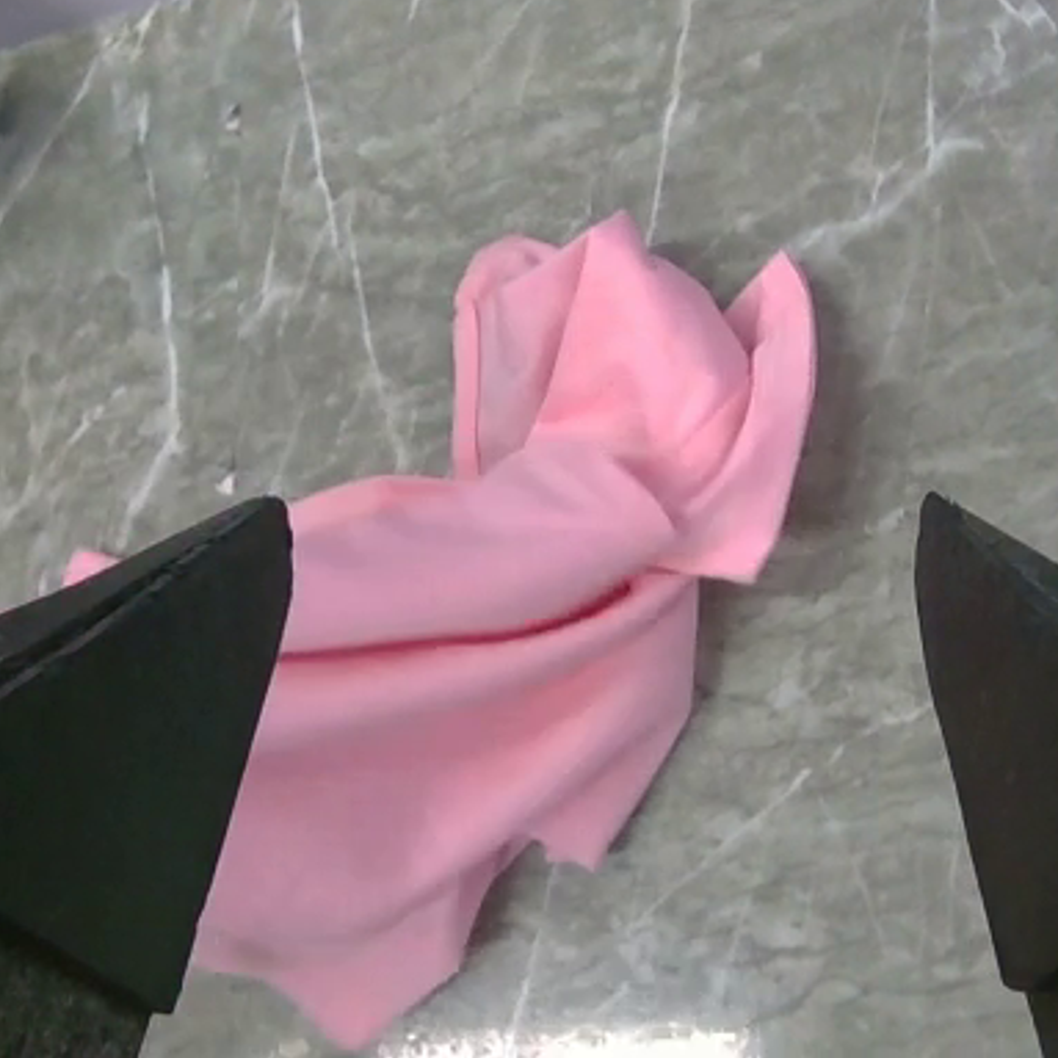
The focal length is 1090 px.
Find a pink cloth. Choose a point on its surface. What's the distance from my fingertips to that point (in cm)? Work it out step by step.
Where the fingertips would meet: at (596, 527), depth ≈ 14.9 cm
Pink cloth: at (482, 689), depth ≈ 39.4 cm
Ahead = object depth − fingertip depth = 39.4 − 14.9 = 24.5 cm
Right of the fingertips ≈ -5.0 cm
Down from the fingertips ≈ 8.9 cm
Straight-line distance = √(ahead² + right² + down²) = √(24.5² + (-5.0)² + 8.9²) = 26.5 cm
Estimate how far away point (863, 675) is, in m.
0.41
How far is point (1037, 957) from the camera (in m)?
0.10
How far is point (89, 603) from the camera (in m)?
0.10
